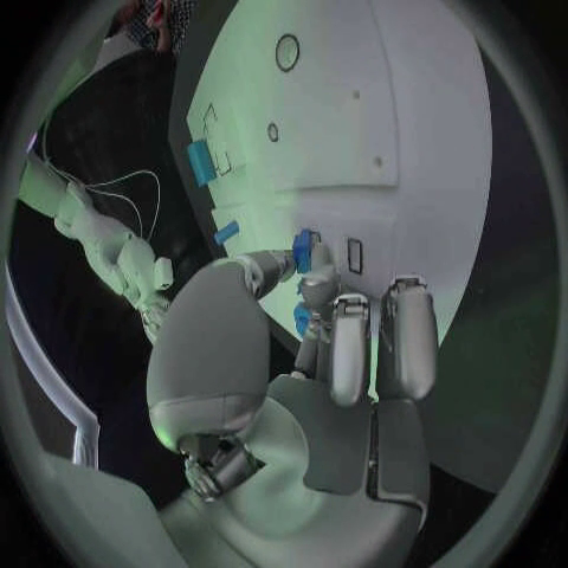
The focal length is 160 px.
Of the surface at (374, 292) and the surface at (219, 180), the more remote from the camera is the surface at (219, 180).
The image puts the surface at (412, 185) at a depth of 6.5 cm.
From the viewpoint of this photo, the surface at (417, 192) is 6.5 cm away.
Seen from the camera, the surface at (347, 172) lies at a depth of 8.4 cm.
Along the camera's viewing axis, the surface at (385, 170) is 6.8 cm out.
